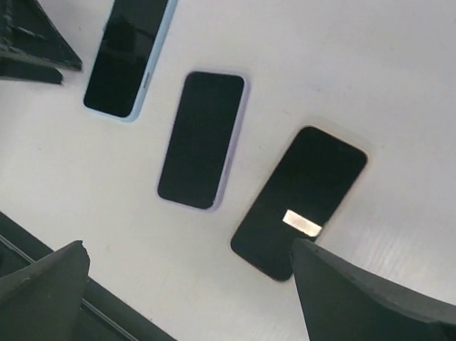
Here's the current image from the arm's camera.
Question: How long would the phone at pixel column 320, row 168 be if I held it up to a ruler?
Options: 14.7 cm | 8.0 cm
Answer: 14.7 cm

Question: What depth would a depth sensor at the camera report for the phone at pixel column 320, row 168?
Options: 22.7 cm | 10.1 cm | 33.9 cm | 15.2 cm
Answer: 33.9 cm

Question: how wide would u say the phone at pixel column 320, row 168 is
Options: 4.1 cm | 6.9 cm | 11.6 cm | 19.5 cm
Answer: 6.9 cm

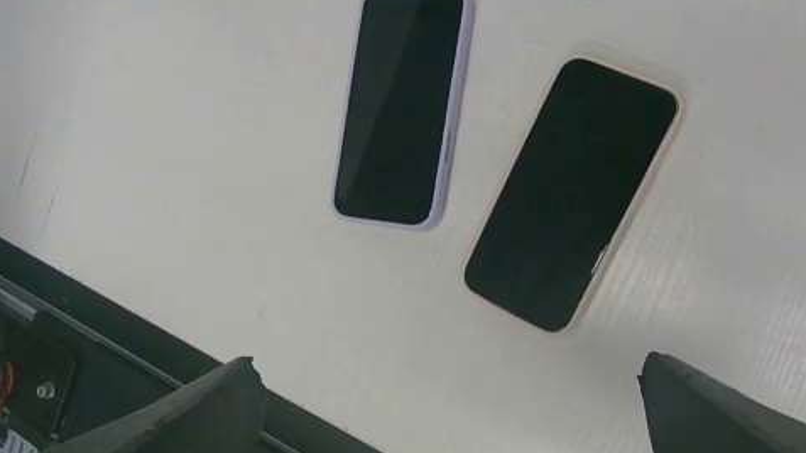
Question: How long would the dark phone at pixel column 600, row 127 be if I held it up to a ruler?
Options: 14.3 cm | 29.2 cm
Answer: 14.3 cm

Question: What depth would a depth sensor at the camera report for the dark phone at pixel column 600, row 127?
Options: 9.2 cm | 4.7 cm | 18.2 cm | 35.9 cm
Answer: 35.9 cm

Question: how wide would u say the dark phone at pixel column 600, row 127 is
Options: 6.8 cm | 4.6 cm
Answer: 6.8 cm

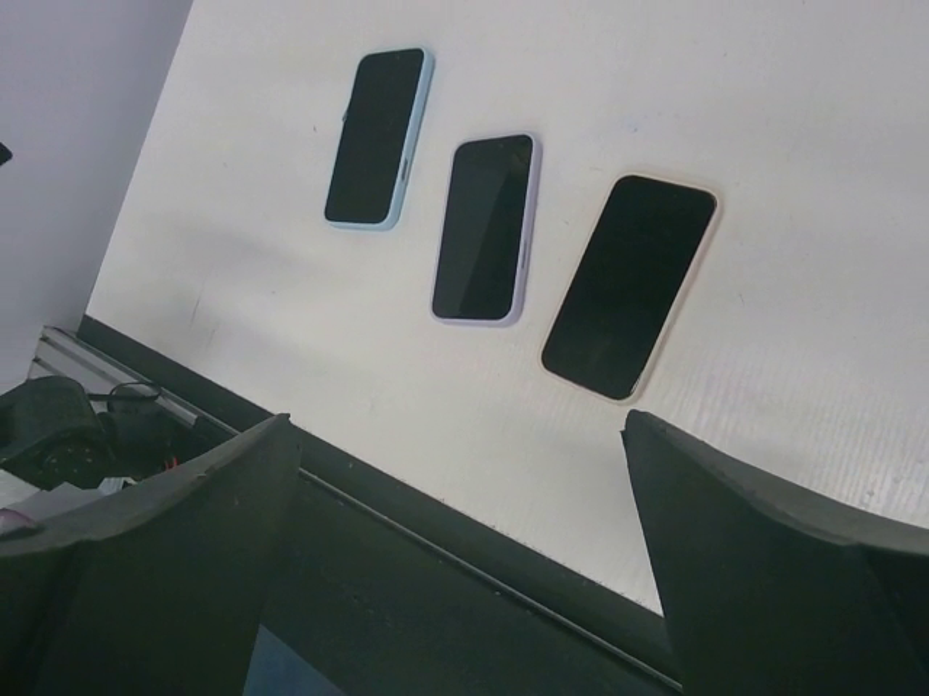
Question: What depth would a depth sensor at the camera report for the phone at pixel column 646, row 238?
Options: 18.0 cm | 37.5 cm | 4.2 cm | 8.7 cm
Answer: 37.5 cm

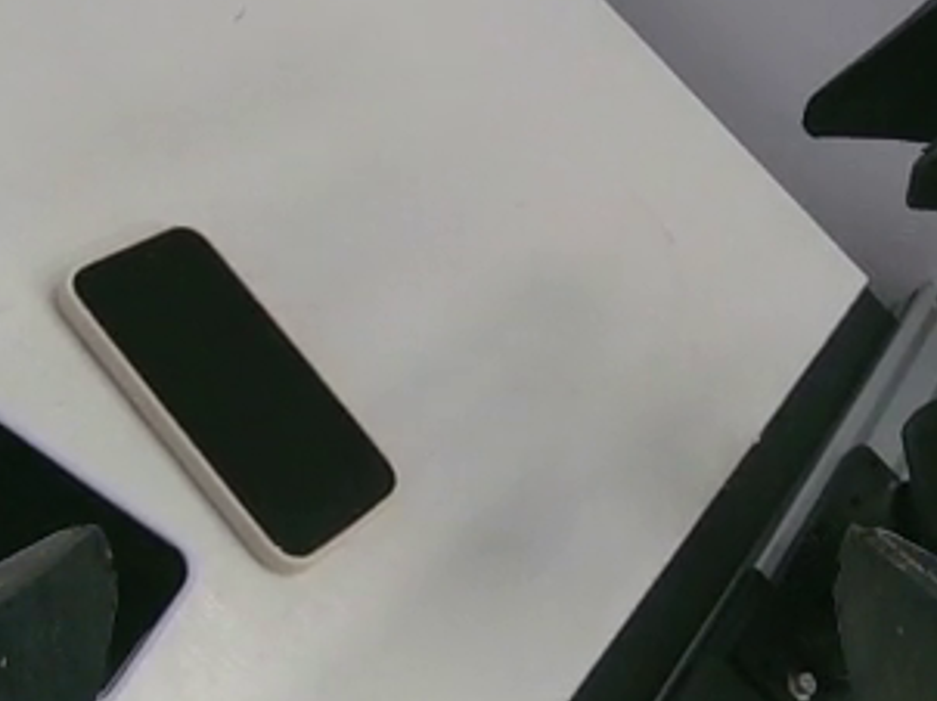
Question: What depth would a depth sensor at the camera report for the phone at pixel column 172, row 321?
Options: 20.7 cm | 31.9 cm | 49.0 cm | 13.4 cm
Answer: 49.0 cm

